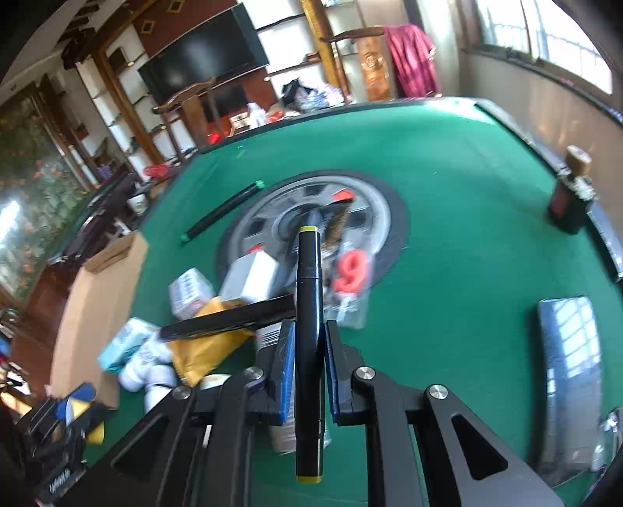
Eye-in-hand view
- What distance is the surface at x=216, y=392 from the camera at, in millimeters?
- I'd estimate 74 mm.
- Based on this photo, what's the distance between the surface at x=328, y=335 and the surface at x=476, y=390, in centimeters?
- About 12.6 cm apart.
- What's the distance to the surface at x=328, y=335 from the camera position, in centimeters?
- Roughly 10.8 cm.
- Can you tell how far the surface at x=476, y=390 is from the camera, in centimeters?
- 12.4 cm, roughly.
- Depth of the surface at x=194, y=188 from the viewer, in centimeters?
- About 48.2 cm.
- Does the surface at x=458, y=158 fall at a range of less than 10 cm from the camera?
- no
